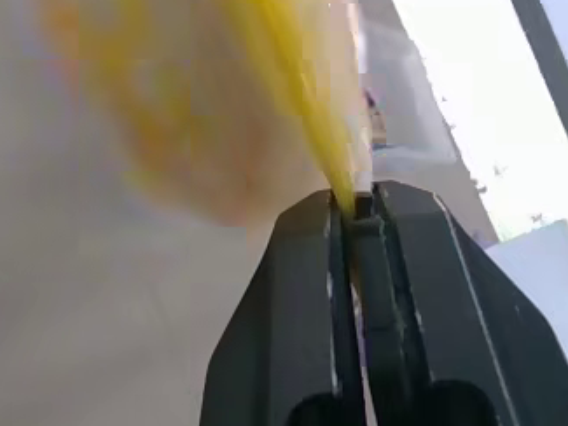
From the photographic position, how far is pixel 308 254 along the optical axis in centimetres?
7.7

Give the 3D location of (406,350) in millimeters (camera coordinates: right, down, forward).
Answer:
(12, 13, 68)

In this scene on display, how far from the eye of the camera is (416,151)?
0.486 m

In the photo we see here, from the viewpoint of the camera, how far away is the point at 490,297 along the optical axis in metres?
0.070

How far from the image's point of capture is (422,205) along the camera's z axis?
83 mm

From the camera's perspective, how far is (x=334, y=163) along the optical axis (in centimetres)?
8.5

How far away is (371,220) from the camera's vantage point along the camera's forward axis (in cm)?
8.5

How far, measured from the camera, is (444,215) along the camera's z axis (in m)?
0.080

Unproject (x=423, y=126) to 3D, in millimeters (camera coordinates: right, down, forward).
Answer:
(104, -64, 507)

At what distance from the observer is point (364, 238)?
0.082 metres

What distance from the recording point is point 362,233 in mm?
83
